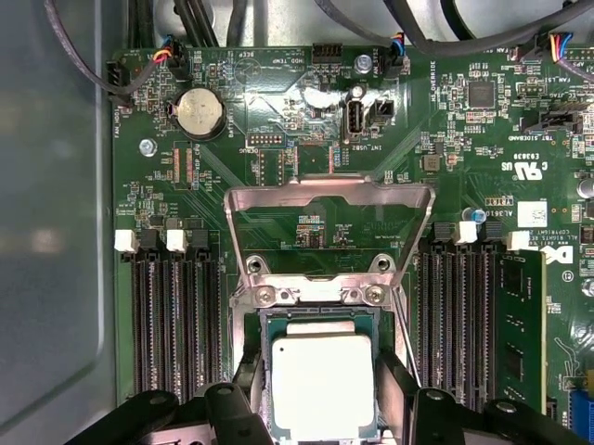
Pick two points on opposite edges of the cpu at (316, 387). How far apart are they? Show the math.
Physical size ≈ 4.1 cm
Opposite edges: (272, 389), (373, 385)
Apparent size = √((373 − 272)² + (389 − 385)²) = 101 px
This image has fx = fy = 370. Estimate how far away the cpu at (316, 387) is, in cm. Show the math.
Depth = focal length × physical size ÷ apparent size = 370 × 4.1 ÷ 101 = 15.0 cm
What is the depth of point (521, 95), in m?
0.162
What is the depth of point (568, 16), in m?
0.150
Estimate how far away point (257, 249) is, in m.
0.163
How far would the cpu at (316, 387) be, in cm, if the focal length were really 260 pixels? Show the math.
Depth = focal length × physical size ÷ apparent size = 260 × 4.1 ÷ 101 = 10.6 cm
